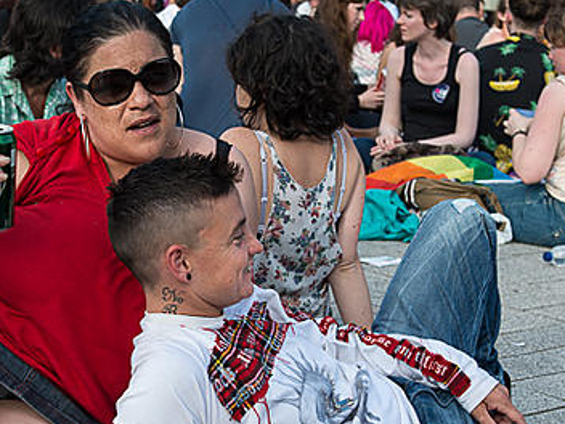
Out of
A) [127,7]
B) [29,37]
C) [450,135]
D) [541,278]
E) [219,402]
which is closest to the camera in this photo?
[219,402]

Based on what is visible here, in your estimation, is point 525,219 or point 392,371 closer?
point 392,371

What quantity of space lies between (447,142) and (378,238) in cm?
106

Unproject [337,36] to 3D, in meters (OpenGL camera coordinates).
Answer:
(0.38, 1.20, -9.35)

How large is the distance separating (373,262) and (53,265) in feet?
13.3

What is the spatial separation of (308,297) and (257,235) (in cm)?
38

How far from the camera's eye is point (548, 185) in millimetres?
7892

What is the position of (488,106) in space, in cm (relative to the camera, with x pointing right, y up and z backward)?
(137, 70, -912)

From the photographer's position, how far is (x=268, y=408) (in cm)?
320

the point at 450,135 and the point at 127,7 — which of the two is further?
the point at 450,135

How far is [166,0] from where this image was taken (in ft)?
51.1

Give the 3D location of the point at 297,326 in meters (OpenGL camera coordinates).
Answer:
(0.04, -0.29, -3.47)

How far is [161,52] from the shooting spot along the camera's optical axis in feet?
12.1

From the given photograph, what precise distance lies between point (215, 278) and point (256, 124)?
142 centimetres

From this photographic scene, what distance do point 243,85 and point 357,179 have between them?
19.9 inches

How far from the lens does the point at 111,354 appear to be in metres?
3.51

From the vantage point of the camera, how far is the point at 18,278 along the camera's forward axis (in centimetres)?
351

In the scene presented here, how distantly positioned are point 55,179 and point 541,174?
14.9 feet

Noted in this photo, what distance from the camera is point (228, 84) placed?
22.0 ft

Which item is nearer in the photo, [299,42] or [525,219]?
[299,42]

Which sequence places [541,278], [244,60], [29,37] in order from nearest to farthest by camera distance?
[244,60]
[29,37]
[541,278]

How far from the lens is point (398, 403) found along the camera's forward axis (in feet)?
11.5

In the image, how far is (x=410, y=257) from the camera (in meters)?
4.18
